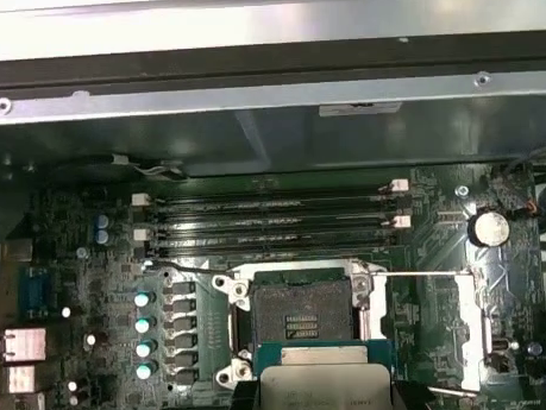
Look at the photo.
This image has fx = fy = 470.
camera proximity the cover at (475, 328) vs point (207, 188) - the cover at (475, 328)
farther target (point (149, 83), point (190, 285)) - point (190, 285)
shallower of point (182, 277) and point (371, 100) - point (371, 100)
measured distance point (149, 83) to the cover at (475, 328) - 0.19 metres
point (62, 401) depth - 0.28 metres
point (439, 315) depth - 0.27 metres
